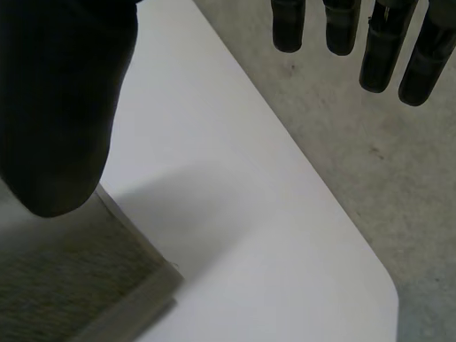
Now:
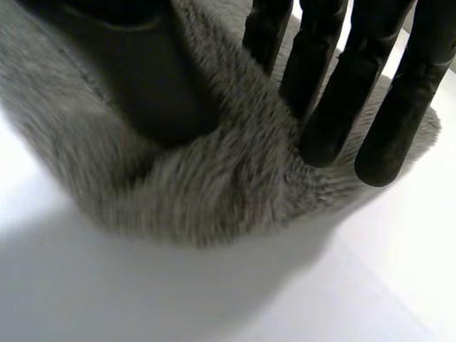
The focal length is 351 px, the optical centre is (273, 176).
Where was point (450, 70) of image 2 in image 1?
[261, 97]
